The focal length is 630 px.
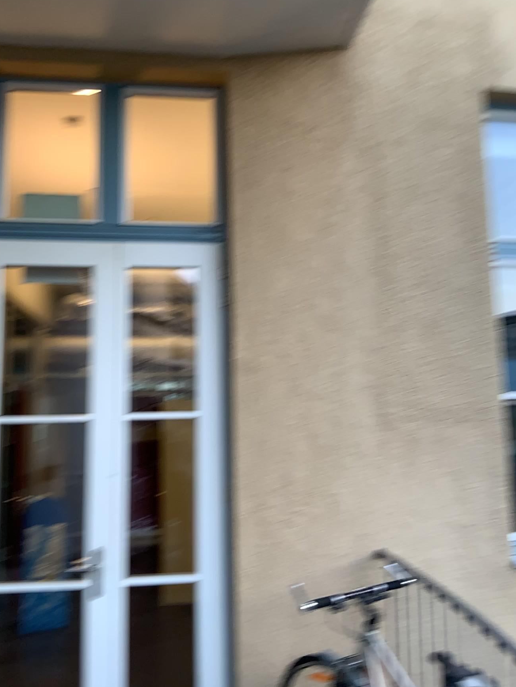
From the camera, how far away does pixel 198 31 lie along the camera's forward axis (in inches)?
121

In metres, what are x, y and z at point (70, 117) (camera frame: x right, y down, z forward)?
(-1.14, -1.38, 3.80)

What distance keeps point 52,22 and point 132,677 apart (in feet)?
12.2

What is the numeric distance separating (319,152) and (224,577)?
219 centimetres

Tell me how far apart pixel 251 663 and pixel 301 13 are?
312 cm

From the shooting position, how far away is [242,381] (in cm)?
314

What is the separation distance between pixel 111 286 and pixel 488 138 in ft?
7.06

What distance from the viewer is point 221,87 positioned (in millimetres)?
3311

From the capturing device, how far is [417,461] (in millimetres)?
3123

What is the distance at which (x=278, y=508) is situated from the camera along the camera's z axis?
9.94ft

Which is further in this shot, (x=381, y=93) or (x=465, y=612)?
(x=381, y=93)

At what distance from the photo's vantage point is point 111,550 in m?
3.06

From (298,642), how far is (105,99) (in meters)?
2.89

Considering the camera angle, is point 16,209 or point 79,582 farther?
point 16,209

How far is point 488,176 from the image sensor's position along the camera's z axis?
3.36 m

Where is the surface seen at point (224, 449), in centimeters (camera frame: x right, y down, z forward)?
(-17, 54, 321)

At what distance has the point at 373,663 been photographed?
8.36 ft

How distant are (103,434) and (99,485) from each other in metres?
0.25

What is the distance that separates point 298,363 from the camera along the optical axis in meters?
3.11

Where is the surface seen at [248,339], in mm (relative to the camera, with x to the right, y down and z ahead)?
(-47, -19, 3131)
